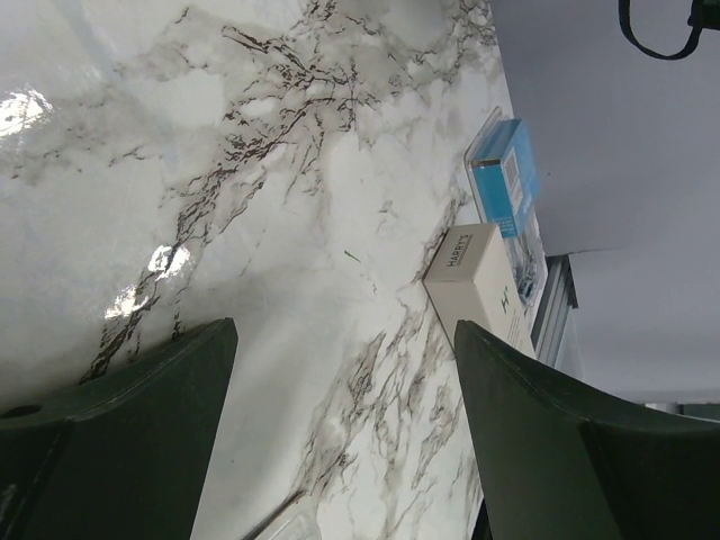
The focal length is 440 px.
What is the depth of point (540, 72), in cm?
43.5
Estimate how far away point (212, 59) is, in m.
0.149
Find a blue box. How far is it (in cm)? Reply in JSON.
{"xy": [503, 162], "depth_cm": 32.9}
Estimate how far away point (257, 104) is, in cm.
16.5
